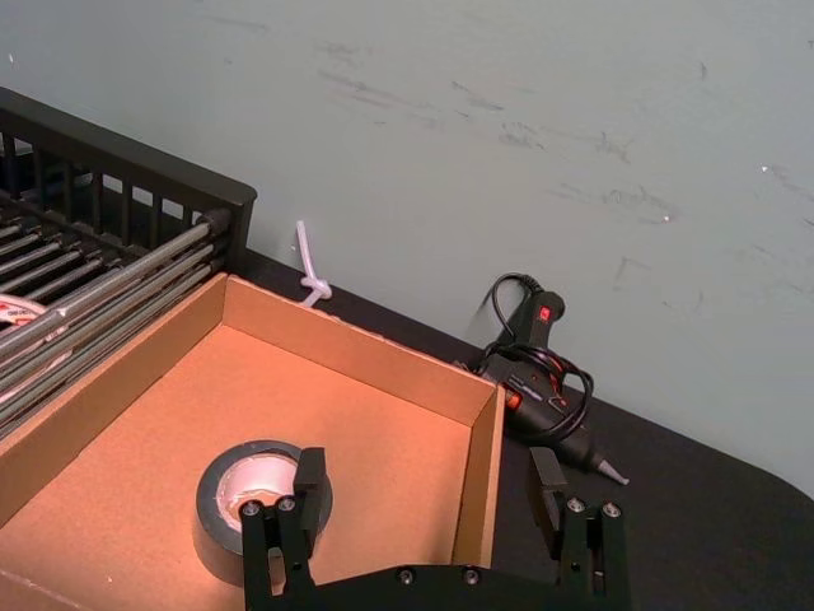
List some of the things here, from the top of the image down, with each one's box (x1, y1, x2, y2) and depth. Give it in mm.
1. black dish rack: [0, 88, 257, 438], 354 mm
2. white zip tie: [296, 220, 332, 308], 396 mm
3. cardboard box: [0, 275, 504, 611], 226 mm
4. roll of gray tape: [193, 440, 332, 586], 236 mm

